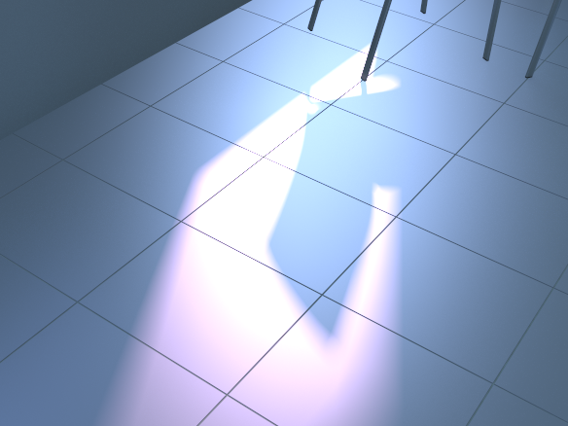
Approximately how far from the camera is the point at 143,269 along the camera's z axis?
1.89 meters

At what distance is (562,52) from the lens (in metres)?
2.93

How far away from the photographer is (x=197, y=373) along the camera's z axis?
168cm

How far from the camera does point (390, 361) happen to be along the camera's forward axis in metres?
1.76

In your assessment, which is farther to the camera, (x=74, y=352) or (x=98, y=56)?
(x=98, y=56)

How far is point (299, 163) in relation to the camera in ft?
7.45

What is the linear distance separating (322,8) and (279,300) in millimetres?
1495

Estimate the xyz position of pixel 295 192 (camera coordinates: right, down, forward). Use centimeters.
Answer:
(3, -5, 217)

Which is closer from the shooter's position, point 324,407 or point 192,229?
point 324,407

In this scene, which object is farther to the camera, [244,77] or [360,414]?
[244,77]

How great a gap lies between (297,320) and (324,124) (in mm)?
778

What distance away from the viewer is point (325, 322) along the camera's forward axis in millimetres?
1826

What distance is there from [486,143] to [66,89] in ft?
3.86

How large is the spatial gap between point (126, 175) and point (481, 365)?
3.14 ft

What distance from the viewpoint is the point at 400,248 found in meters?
2.04

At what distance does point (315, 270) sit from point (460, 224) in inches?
16.4

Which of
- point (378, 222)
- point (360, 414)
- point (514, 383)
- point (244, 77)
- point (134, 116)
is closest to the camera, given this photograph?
point (360, 414)

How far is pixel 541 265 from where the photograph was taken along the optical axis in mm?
2050

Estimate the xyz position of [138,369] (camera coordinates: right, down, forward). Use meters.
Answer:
(-0.28, 0.30, 1.67)

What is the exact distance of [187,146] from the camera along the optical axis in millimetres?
2284

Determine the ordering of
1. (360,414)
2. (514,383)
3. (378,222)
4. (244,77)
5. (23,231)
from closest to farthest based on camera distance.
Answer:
(360,414) → (514,383) → (23,231) → (378,222) → (244,77)

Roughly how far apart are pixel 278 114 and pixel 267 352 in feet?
2.98

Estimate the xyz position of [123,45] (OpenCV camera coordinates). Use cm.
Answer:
(-48, -50, 251)
